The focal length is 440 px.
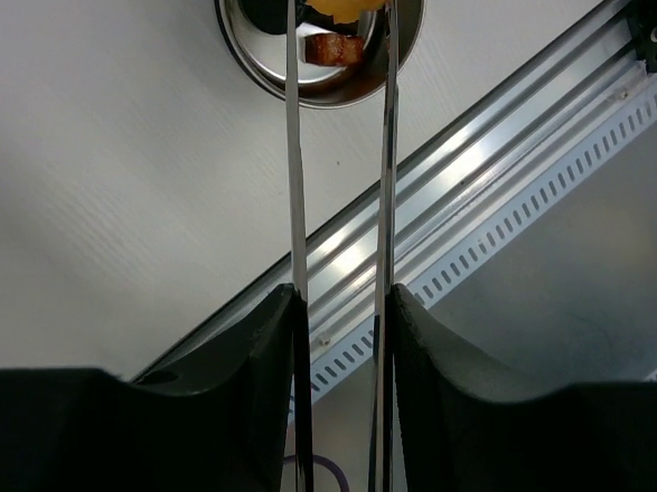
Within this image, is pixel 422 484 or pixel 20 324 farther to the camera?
pixel 20 324

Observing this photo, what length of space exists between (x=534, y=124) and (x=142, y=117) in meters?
0.317

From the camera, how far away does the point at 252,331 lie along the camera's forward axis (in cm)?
10.1

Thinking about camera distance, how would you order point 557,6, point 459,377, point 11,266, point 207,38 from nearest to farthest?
point 459,377 < point 207,38 < point 11,266 < point 557,6

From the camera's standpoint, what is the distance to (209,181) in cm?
31.9

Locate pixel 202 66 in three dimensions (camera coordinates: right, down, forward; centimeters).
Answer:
(-8.4, -11.9, 28.8)

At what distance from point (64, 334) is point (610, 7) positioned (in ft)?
1.682

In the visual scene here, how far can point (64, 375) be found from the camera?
0.115 feet

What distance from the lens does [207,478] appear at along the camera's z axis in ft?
0.206

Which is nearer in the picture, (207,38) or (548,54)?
(207,38)

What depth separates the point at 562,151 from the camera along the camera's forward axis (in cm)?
39.4

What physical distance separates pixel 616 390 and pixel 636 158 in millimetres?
494

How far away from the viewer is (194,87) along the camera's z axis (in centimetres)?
29.1

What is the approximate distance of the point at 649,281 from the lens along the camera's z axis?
497 mm

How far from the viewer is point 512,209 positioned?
403 mm

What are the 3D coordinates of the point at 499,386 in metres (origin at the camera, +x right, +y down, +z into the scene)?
(0.027, 0.022, 0.067)

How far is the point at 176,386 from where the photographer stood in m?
0.067

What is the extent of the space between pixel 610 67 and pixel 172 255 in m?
0.405

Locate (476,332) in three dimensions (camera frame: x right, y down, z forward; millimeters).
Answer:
(153, 90, 450)

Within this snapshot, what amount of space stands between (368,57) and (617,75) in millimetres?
249

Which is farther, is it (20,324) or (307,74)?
(20,324)

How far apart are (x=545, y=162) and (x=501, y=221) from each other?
0.066 m

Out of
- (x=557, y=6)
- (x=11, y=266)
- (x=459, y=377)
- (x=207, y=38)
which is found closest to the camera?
(x=459, y=377)
